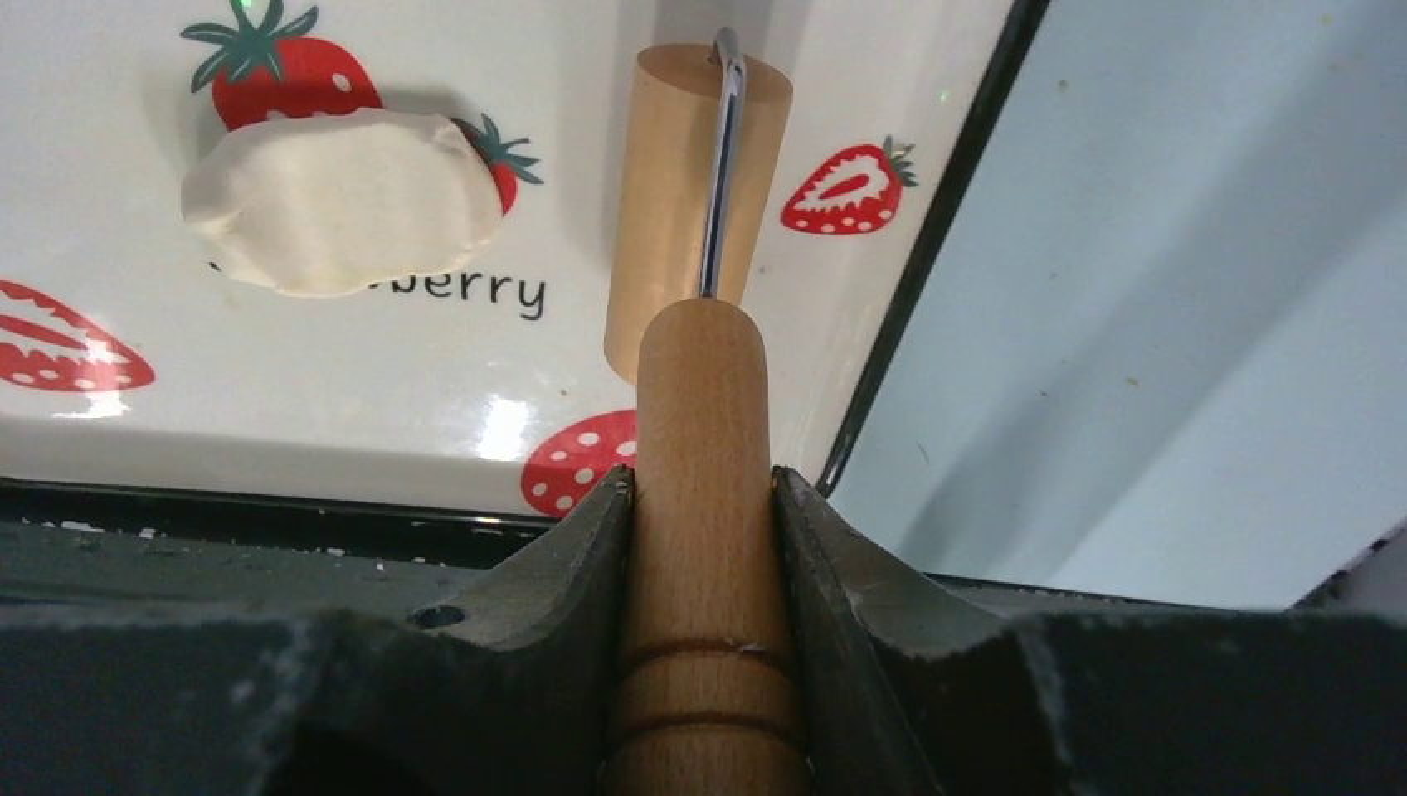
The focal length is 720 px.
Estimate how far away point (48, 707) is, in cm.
3.2
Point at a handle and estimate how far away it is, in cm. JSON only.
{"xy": [705, 722], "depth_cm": 9.6}
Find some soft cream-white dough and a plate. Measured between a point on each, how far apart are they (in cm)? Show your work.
Soft cream-white dough: at (339, 203), depth: about 21.4 cm
Plate: at (422, 390), depth: about 27.1 cm
Gap in the image plane: about 5.6 cm
Depth gap = 27.1 - 21.4 = 5.7 cm
Total distance = sqrt(gap in the image plane^2 + depth gap^2) = sqrt(5.6^2 + 5.7^2) = 8.0 cm
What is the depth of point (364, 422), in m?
0.278
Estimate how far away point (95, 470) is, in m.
0.280
